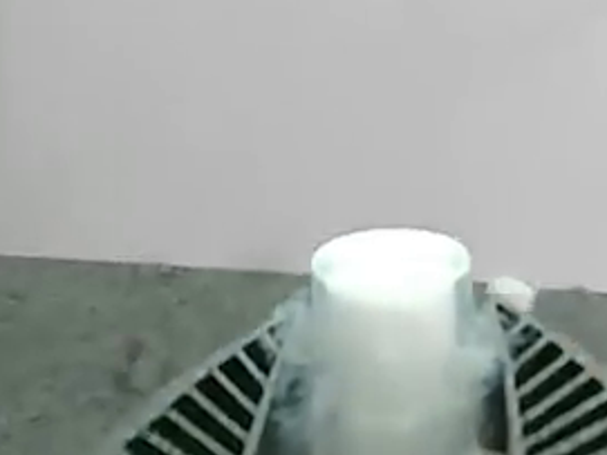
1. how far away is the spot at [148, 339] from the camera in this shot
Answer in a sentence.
The spot at [148, 339] appears at a camera distance of 508 millimeters.
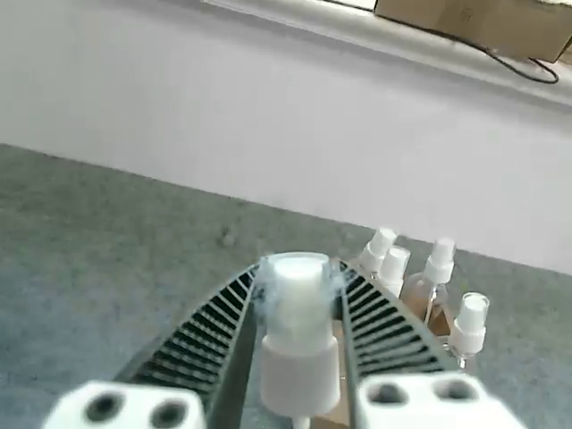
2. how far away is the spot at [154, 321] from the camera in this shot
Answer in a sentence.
The spot at [154, 321] appears at a camera distance of 376 millimeters.
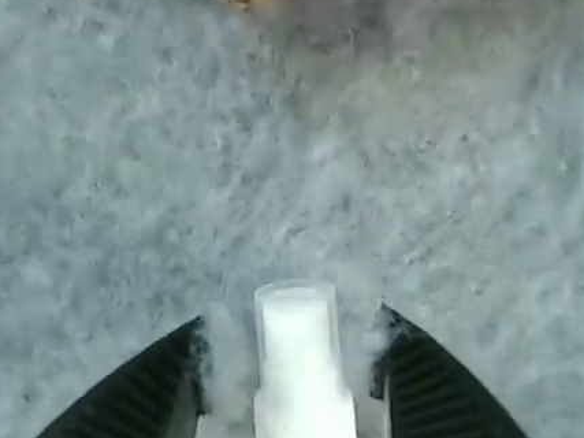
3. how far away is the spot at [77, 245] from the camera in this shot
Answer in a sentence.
The spot at [77, 245] appears at a camera distance of 137 millimeters.
